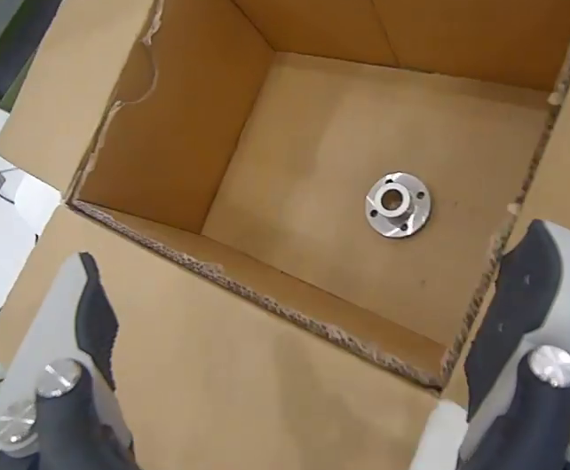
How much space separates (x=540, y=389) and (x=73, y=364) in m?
0.09

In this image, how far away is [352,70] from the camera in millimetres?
408

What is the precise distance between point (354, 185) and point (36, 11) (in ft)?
5.45

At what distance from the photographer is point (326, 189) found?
40.1 centimetres

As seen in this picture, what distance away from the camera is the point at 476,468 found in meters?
0.07

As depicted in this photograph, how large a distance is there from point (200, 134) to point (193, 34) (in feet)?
0.30

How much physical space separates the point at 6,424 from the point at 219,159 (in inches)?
15.15

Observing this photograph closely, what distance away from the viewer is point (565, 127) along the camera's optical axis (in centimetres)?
18.1

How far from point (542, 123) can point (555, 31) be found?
0.286 ft

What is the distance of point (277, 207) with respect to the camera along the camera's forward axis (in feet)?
1.39

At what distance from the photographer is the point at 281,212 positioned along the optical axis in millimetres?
418

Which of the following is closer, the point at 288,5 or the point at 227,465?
the point at 227,465

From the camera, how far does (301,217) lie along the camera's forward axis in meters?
0.41

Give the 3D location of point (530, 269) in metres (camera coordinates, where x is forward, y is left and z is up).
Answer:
(0.091, -0.054, -0.008)

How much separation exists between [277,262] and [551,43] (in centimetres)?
28.4

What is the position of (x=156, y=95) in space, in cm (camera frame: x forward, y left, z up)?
(35.7, 11.0, 11.7)

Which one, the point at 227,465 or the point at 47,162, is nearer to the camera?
the point at 227,465

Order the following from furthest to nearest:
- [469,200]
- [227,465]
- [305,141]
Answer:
[305,141] → [469,200] → [227,465]

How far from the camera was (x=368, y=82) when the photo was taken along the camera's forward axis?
0.40 meters

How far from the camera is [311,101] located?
1.396 feet

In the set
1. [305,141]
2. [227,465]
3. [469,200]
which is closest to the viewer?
[227,465]

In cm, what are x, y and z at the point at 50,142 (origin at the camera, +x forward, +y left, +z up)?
(35.4, 19.6, 7.7)

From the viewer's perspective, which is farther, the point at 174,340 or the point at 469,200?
the point at 469,200
